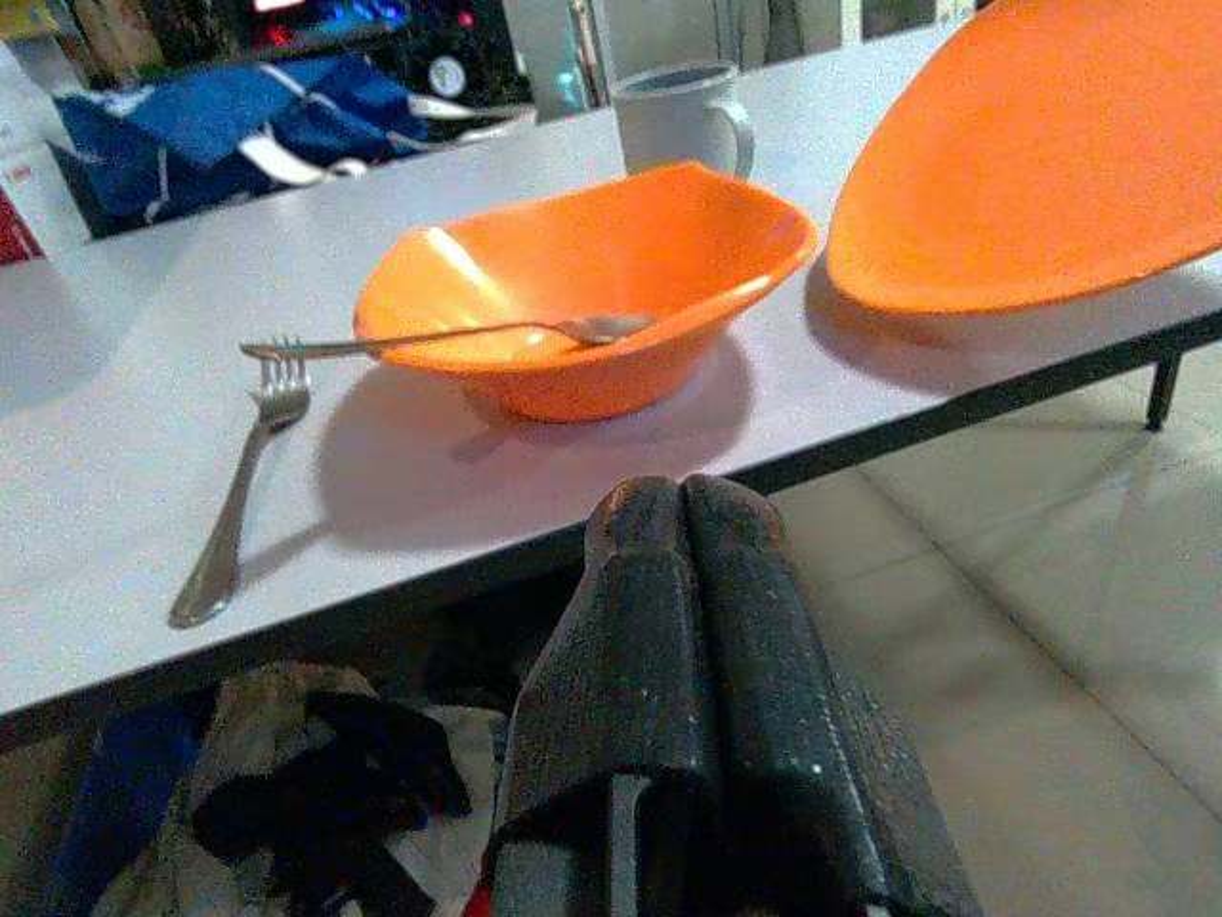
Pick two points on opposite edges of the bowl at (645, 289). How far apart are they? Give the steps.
Physical size ≈ 15.5 cm
Endpoints: (380, 358), (816, 246)
Apparent size = sqrt((816 - 380)^2 + (358 - 246)^2) = 450 px
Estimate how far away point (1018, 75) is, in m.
0.365
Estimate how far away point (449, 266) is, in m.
0.361
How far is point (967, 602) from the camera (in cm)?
105.3
